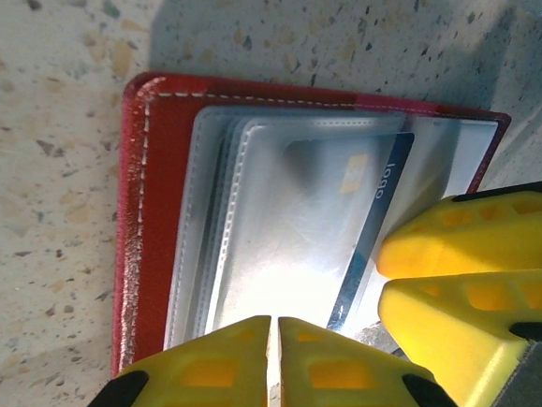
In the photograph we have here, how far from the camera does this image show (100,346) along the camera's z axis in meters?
0.085

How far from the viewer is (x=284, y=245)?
0.294 feet

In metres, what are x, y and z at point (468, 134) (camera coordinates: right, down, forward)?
(0.072, -0.025, 0.132)

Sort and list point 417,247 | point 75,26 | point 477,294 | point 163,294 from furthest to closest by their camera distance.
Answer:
point 417,247 > point 477,294 > point 163,294 > point 75,26

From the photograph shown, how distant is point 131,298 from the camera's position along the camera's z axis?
7.5 cm

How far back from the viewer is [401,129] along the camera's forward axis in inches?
4.00

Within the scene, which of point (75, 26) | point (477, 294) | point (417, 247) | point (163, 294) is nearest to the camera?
point (75, 26)

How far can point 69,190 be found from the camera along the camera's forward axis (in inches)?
2.51

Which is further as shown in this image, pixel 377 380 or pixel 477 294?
pixel 477 294

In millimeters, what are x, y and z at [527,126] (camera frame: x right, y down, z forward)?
(137, -41, 193)

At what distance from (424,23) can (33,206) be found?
10.5 cm

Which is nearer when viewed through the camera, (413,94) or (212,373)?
(212,373)

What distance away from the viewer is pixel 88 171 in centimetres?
6.4

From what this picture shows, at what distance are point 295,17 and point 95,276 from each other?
6.8cm

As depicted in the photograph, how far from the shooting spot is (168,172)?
6.5 cm

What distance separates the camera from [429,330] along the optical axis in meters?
0.102

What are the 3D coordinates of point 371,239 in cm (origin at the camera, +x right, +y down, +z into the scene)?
(3.3, 1.2, 12.0)

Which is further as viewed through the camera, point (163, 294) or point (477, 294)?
point (477, 294)

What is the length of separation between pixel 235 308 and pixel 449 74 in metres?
0.103

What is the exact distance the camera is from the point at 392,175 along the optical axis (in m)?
0.109

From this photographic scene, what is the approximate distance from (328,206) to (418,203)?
53 millimetres

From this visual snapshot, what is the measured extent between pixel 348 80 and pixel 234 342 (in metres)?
0.069

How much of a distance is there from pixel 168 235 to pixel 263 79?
1.50 inches
